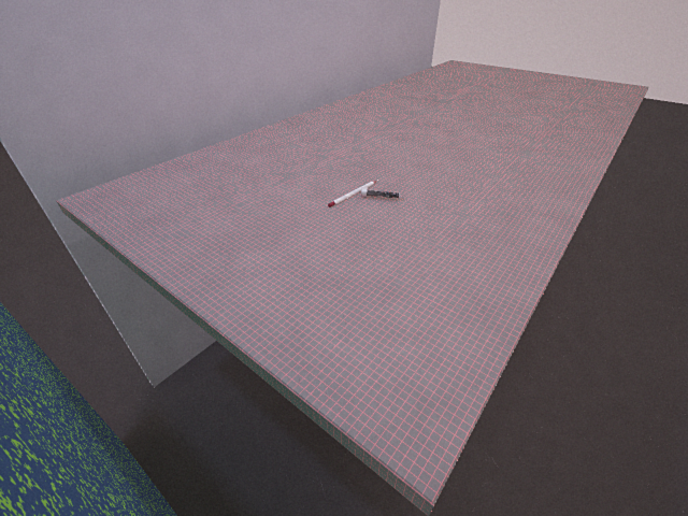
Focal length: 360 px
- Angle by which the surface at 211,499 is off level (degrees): 0 deg
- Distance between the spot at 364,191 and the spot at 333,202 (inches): 2.4in
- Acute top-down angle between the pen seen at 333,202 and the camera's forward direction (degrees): 44 deg
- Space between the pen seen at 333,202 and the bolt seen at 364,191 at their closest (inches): 0.3in
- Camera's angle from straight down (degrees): 51 deg
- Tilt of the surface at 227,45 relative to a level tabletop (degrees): 90 deg
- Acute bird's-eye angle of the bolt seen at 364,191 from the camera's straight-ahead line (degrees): 79 deg
